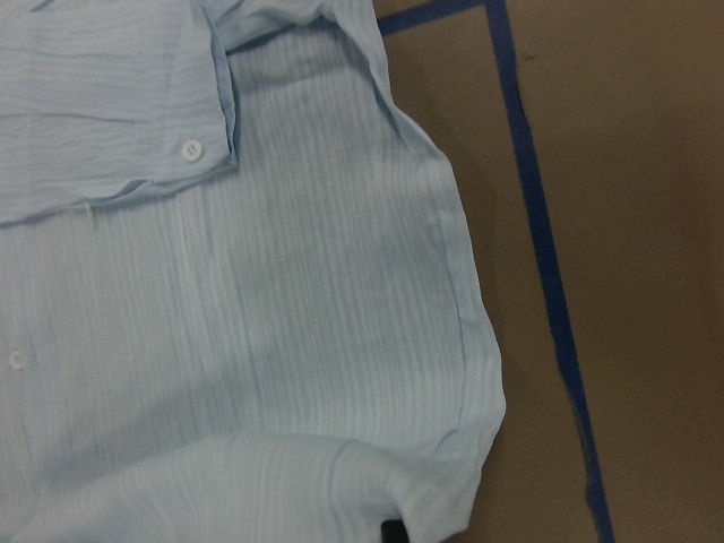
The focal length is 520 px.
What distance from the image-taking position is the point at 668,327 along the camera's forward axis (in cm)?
24.7

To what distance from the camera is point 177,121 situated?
30.3cm

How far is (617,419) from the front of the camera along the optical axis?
0.830 ft

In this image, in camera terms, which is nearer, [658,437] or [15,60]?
[658,437]

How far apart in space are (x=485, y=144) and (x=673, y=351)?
0.134m

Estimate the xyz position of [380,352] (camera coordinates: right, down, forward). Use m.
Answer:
(0.009, 0.044, 0.279)

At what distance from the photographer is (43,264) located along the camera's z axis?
1.079 ft

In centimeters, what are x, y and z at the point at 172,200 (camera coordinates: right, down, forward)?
(-11.2, -4.1, 30.8)

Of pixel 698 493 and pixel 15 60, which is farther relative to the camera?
pixel 15 60

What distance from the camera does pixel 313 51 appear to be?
28.6 cm

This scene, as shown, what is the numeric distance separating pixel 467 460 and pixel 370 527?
65 millimetres

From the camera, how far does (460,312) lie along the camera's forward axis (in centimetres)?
26.9

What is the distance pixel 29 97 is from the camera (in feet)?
1.078

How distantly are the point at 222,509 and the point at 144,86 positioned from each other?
23.9 centimetres

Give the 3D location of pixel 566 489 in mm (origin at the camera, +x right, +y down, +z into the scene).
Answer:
(100, 109, 259)

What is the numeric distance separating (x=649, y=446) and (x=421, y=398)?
111 millimetres

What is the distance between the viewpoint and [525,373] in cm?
26.3

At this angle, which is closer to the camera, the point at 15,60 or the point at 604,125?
the point at 604,125

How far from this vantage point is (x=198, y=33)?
30.0cm

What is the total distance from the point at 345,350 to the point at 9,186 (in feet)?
0.793

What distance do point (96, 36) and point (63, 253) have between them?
0.134 meters
